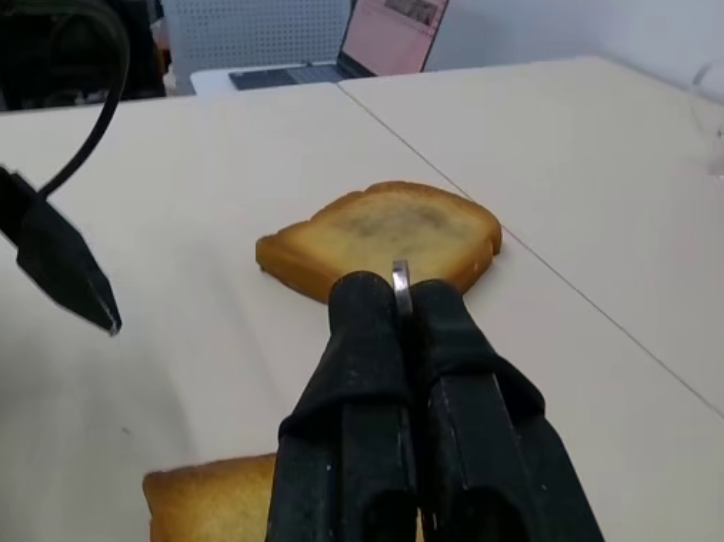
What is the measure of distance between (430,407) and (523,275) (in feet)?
0.990

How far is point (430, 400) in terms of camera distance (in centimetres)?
6.8

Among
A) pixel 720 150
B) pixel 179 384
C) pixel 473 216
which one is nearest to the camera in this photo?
pixel 179 384

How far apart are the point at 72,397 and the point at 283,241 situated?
14.0 cm

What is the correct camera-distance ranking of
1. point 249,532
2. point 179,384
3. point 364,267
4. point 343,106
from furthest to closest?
point 343,106 > point 364,267 > point 179,384 > point 249,532

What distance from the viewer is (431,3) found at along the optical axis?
36.91 inches

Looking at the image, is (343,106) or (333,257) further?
(343,106)

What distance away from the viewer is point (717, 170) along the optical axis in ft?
1.603

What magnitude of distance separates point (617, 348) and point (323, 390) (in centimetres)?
27.7

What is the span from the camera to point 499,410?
64mm

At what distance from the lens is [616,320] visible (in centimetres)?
32.4

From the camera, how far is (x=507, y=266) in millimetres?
362

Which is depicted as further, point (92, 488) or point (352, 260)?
point (352, 260)

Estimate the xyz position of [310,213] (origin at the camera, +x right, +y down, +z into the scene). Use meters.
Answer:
(-0.037, -0.041, 0.400)

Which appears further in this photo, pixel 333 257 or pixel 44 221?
pixel 333 257

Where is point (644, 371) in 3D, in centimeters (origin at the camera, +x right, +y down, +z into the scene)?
(14.5, 5.2, 29.1)

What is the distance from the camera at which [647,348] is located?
0.306 m

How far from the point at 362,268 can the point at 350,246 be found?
0.026 meters

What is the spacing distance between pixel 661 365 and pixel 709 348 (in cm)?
3.5

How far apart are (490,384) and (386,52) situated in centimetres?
107.0

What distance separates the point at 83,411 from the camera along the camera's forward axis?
245 millimetres

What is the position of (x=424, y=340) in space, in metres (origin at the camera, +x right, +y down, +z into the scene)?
(0.009, 0.010, 0.078)

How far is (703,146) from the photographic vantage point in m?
0.545
